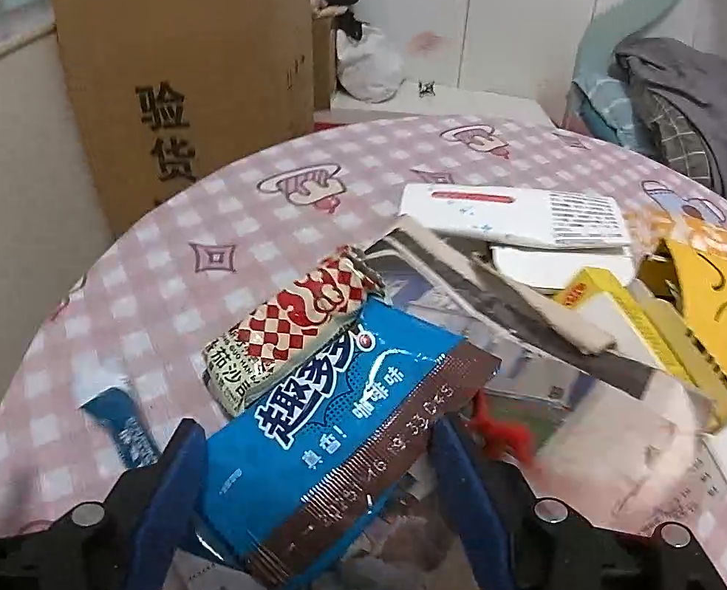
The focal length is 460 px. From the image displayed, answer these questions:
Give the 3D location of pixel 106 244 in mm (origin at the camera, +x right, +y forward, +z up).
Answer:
(-629, 988, 129)

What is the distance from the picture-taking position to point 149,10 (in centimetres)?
60.3

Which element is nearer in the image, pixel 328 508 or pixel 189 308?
pixel 328 508

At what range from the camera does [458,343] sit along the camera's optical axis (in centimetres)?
13.3

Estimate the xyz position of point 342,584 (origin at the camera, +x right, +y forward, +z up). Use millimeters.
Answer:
(-4, 112, -83)

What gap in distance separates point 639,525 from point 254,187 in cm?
24.7

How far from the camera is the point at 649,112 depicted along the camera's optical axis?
0.925m

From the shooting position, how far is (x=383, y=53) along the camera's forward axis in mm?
1122

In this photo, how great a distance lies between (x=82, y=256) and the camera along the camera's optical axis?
0.897 meters

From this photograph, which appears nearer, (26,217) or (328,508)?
(328,508)

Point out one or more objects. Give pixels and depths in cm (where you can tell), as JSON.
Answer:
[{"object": "small blue wrapper", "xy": [122, 427], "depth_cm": 14.0}, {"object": "white box", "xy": [510, 216], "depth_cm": 18.7}, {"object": "torn yellow carton", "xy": [724, 327]}, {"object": "red-checked wrapper", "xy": [295, 327], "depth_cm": 13.7}, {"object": "blue snack wrapper", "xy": [340, 416], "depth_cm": 12.1}]

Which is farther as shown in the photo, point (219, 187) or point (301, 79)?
point (301, 79)

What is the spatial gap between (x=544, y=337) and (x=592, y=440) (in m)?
0.041

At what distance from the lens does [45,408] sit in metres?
0.143

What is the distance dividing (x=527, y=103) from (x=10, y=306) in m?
1.487

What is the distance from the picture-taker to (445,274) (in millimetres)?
164

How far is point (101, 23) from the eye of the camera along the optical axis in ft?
2.010

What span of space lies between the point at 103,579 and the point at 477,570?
6.9cm
